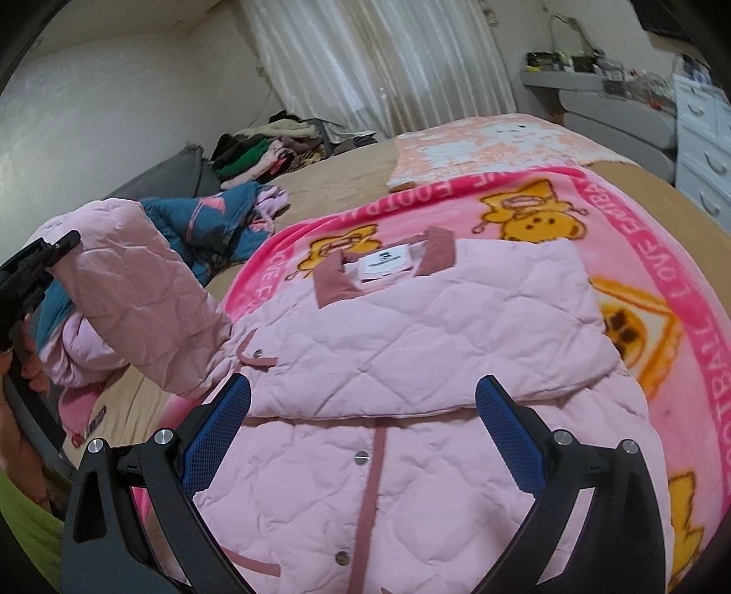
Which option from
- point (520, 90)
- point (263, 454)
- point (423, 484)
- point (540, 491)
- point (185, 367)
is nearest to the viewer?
point (540, 491)

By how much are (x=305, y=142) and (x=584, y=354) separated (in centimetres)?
238.9

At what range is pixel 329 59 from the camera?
181.6cm

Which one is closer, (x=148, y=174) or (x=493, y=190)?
(x=493, y=190)

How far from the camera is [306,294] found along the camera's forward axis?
45.1 centimetres

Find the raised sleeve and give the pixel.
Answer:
(137,293)

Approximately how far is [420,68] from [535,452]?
9.014 ft

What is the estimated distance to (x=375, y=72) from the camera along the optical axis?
1.85m

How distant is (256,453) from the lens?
0.848ft

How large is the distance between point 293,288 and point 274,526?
37.4 cm

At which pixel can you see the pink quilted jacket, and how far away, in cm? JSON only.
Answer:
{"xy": [411, 366], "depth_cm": 24.8}

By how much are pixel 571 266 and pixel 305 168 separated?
168.0 centimetres

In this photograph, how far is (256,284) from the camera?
2.059ft

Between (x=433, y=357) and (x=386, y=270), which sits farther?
(x=386, y=270)

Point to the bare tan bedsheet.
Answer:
(347, 165)

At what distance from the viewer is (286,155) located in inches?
73.48

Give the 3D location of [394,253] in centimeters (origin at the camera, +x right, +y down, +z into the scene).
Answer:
(4.9, -7.4, 44.2)

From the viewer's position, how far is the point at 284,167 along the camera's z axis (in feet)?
6.07

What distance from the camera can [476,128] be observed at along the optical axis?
3.487 ft

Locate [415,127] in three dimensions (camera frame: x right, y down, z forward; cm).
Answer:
(47.3, -156.6, 217.6)

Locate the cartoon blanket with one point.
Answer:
[663, 256]

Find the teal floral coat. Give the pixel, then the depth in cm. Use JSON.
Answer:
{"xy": [206, 229], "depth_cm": 73.8}
